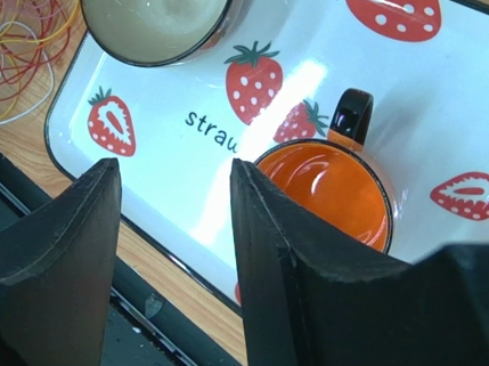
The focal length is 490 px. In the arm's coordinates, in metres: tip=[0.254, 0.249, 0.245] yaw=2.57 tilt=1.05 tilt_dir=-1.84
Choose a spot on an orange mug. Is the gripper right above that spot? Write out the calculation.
Orange mug: pixel (327, 177)
Spot straight below the gripper: (295, 163)
Gap right in the image: about 0.017 m
Gap up in the image: about -0.008 m
Image right, in the arm's axes = (cos(yaw), sin(yaw)) = (cos(2.57), sin(2.57)) = (-0.841, 0.541)
Image up, in the arm's axes = (-sin(yaw), cos(yaw)) = (-0.541, -0.841)
Move = gap right * image right + gap up * image up = 0.017 * (-0.841, 0.541) + (-0.008) * (-0.541, -0.841) = (-0.010, 0.016) m
New position = tip + move = (0.254, 0.249) + (-0.010, 0.016) = (0.244, 0.265) m
Distance to move = sqrt((-0.010)^2 + 0.016^2) = 0.019 m
Lined up (within 0.02 m)? 0.019 < 0.02, so yes
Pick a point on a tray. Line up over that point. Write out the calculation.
Tray: pixel (486, 89)
Spot straight below the gripper: (295, 163)
Gap right in the image: about 0.105 m
Gap up in the image: about 0.046 m
Image right, in the arm's axes = (cos(yaw), sin(yaw)) = (cos(2.57), sin(2.57)) = (-0.841, 0.541)
Image up, in the arm's axes = (-sin(yaw), cos(yaw)) = (-0.541, -0.841)
Move = gap right * image right + gap up * image up = 0.105 * (-0.841, 0.541) + 0.046 * (-0.541, -0.841) = (-0.113, 0.018) m
New position = tip + move = (0.254, 0.249) + (-0.113, 0.018) = (0.141, 0.267) m
Distance to move = sqrt((-0.113)^2 + 0.018^2) = 0.114 m
Lined up before moving (within 0.02 m)? 0.114 >= 0.02, so no
